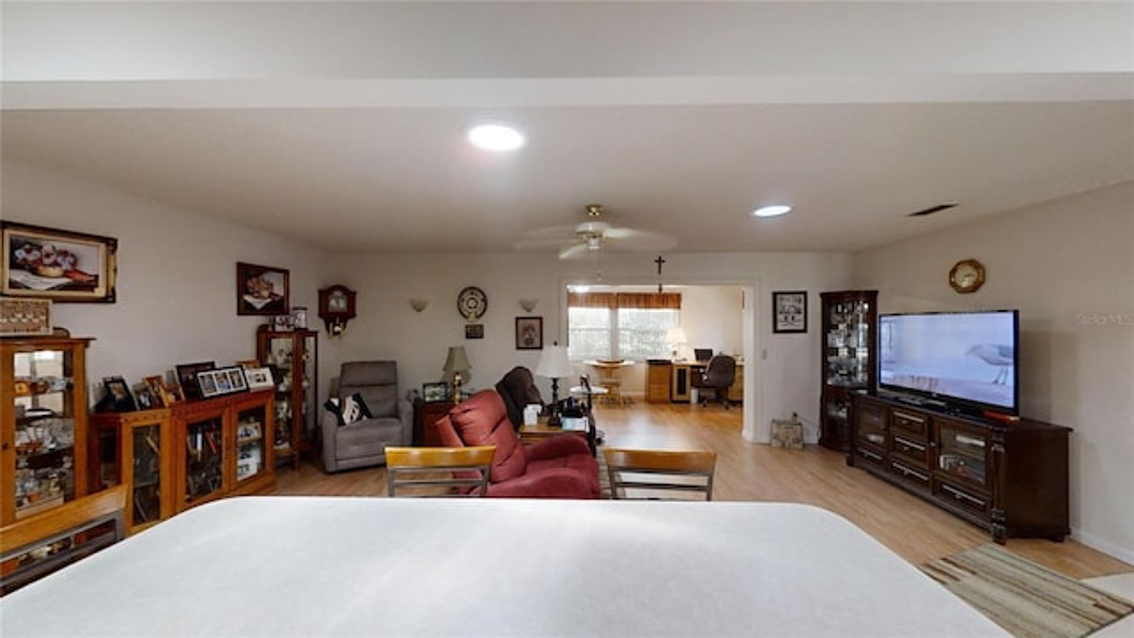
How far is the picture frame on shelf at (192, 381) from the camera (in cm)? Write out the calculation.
Edges: (174, 367), (216, 367)
Real span ≈ 30.5 cm
Span in the image = 216 - 174 = 42 px
Focal length ≈ 450 px
Distance = focal length * real span / span in the image = 450 * 30.5 / 42 = 326.8 cm
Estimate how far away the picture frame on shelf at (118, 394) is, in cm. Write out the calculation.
Edges: (111, 376), (128, 411)
Real span ≈ 23.9 cm
Span in the image = sqrt((128 - 111)^2 + (411 - 376)^2) = 39 px
Distance = focal length * real span / span in the image = 450 * 23.9 / 39 = 275.8 cm
